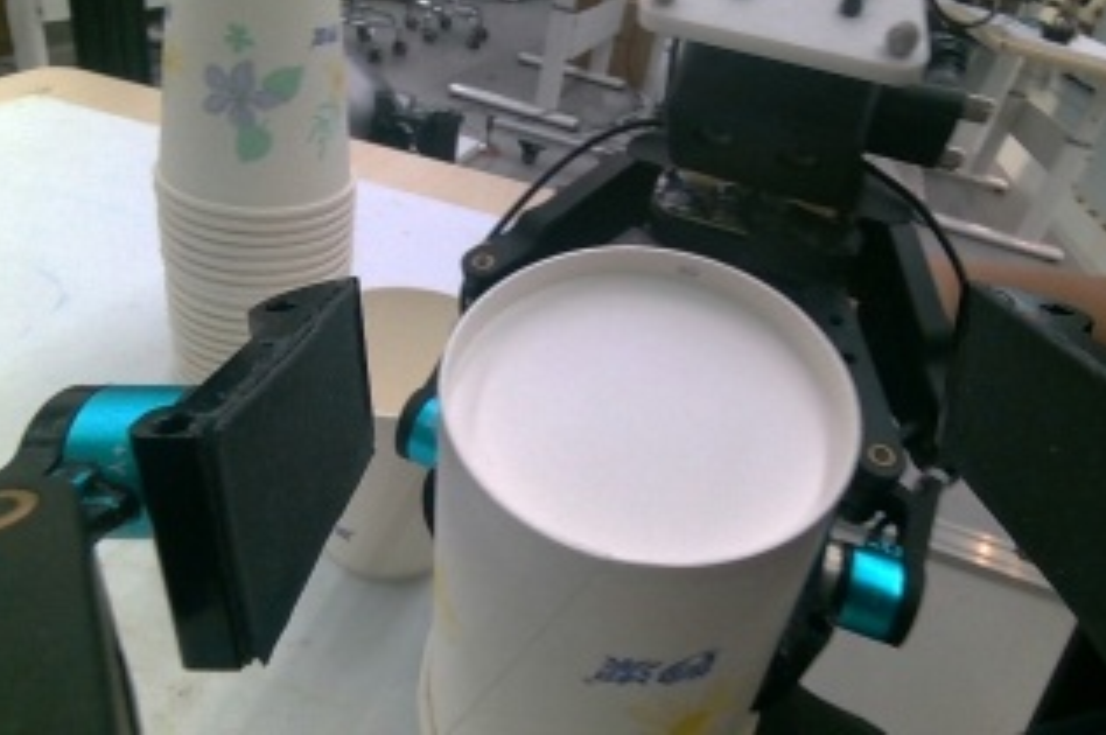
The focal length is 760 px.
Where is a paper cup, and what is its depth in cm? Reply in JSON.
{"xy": [379, 544], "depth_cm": 24.5}
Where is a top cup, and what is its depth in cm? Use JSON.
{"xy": [257, 152], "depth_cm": 25.7}
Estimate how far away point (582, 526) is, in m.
0.089
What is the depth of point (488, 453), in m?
0.095
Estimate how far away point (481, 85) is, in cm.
292.1
